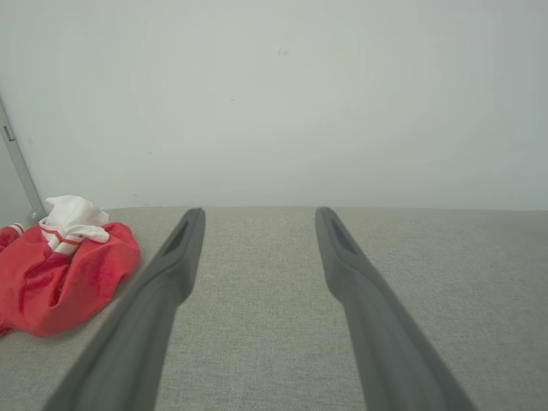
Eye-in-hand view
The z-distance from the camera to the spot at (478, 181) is 650 mm.
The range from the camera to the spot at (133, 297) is 68 mm.
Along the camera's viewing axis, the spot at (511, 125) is 590 mm out.
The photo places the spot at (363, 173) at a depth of 655 mm.
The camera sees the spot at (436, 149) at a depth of 622 mm.
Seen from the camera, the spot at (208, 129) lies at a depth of 628 mm.
